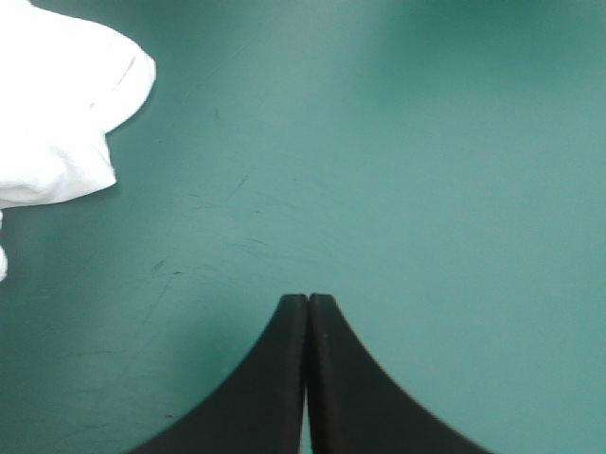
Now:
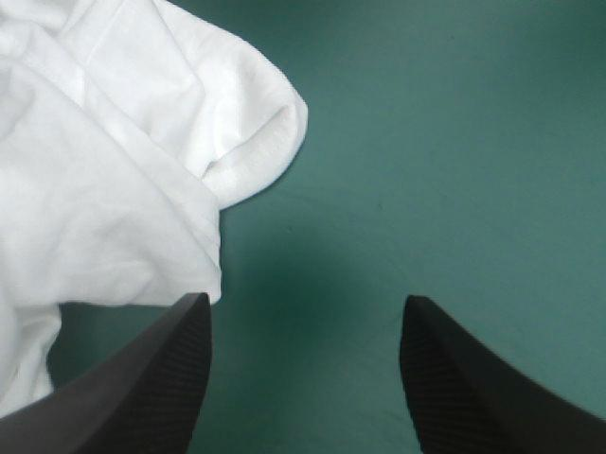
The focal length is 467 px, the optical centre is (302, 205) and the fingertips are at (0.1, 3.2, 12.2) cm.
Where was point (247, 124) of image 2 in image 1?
[113, 76]
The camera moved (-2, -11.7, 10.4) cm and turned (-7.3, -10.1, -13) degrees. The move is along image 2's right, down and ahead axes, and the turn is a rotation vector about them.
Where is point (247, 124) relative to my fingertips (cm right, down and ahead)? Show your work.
Match in image 1: (113, 76)
Lens distortion: small
With the camera's turn undone = (113, 76) rotated by (7.3, 10.1, 13) degrees = (236, -13)
Disparity in y = -13 - 124 = -137 px
Pixels from centre = -13 - 205 = -218 px
Depth = (focal length * move down - pixels from centre * move ahead) / disparity = (467 * (-11.7) - (-218) * 10.4) / (-137) = (-5463.9 - (-2267.2)) / (-137) = -3196.7 / (-137) = 23.3 cm
Right of the camera = (x - centre x) * depth / focal length = (247 - 302) * 23.3 / 467 = -2.7 cm
Down from the camera = (y - centre y) * depth / focal length = (124 - 205) * 23.3 / 467 = -4.0 cm
From the fingertips = (right, down, depth) - fingertips = (-2.7, -4.0, 23.3) - (0.1, 3.2, 12.2) = (-2.8, -7.2, 11.1) cm
Between the fingers? no
